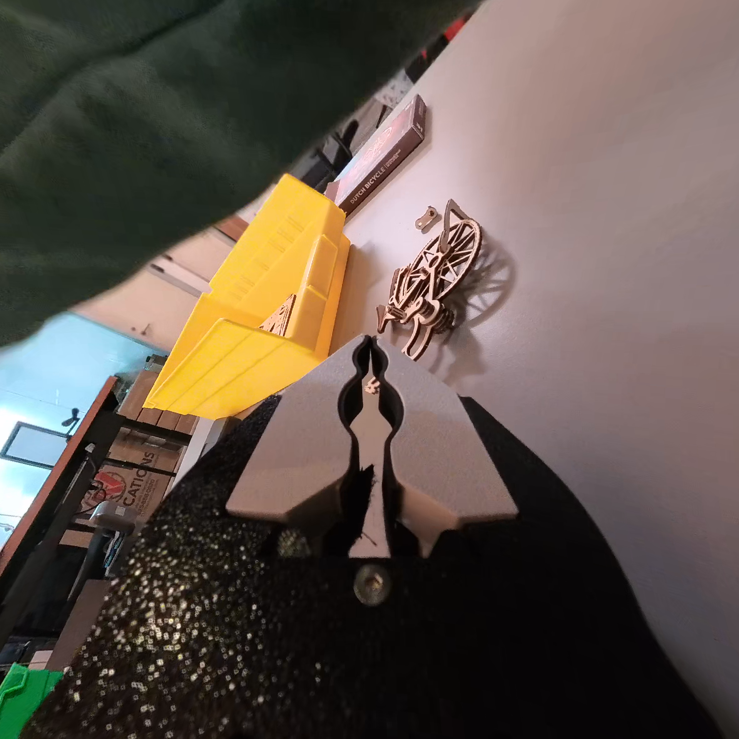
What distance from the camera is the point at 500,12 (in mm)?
358

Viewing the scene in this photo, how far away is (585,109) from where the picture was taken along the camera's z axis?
0.625ft

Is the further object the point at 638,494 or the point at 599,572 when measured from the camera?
the point at 638,494

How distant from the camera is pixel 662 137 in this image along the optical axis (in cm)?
14.5

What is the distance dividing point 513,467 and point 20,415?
411.4cm

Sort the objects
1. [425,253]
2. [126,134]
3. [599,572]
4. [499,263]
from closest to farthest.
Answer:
[599,572], [126,134], [499,263], [425,253]

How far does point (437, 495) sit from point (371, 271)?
11.07 inches

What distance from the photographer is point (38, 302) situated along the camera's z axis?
0.323 feet

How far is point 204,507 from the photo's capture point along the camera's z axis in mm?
65

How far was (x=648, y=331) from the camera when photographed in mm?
117

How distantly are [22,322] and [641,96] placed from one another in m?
0.295

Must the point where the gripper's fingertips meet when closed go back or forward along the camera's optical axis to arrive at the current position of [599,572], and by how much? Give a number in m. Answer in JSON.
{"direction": "back", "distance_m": 0.097}

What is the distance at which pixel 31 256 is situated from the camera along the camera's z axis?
0.290 ft

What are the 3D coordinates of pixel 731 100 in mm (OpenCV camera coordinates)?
(152, -113, 130)

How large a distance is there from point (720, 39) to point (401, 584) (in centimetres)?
26.5

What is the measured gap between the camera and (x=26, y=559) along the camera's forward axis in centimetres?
115.0

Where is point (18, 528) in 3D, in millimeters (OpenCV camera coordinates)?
(-1231, 558, 1088)

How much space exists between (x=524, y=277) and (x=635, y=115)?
99mm

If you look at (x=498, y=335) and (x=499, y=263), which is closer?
(x=498, y=335)

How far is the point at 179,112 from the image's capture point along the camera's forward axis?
81 mm

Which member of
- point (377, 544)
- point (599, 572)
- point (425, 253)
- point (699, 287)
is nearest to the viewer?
point (599, 572)

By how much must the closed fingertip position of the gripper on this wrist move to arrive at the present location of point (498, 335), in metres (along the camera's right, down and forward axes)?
(0.069, -0.003, 0.015)

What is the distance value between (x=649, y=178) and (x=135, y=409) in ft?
13.748

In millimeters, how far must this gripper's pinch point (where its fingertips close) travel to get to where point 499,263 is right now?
100

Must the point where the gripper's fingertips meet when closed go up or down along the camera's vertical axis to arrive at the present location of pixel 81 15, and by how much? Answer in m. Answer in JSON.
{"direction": "up", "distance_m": 0.065}

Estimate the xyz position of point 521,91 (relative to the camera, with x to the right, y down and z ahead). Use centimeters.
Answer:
(12.4, -22.6, 25.3)

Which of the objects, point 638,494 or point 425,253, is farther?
point 425,253
